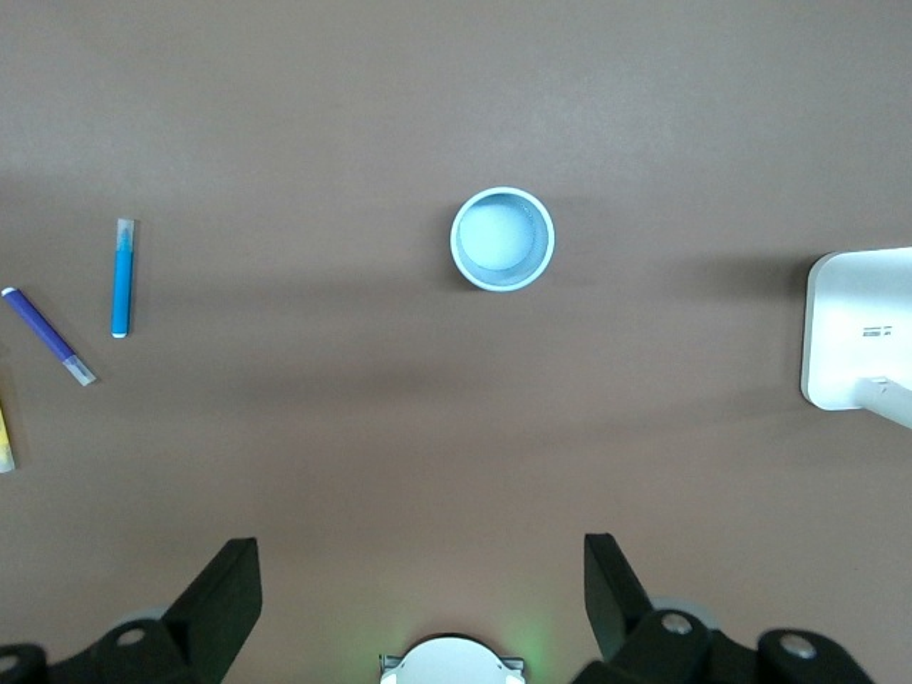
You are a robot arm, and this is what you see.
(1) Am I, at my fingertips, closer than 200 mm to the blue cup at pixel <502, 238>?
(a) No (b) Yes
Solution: (a) No
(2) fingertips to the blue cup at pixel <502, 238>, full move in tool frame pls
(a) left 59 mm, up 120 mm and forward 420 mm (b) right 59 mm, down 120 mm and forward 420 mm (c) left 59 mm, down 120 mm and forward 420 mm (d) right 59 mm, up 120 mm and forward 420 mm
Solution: (d) right 59 mm, up 120 mm and forward 420 mm
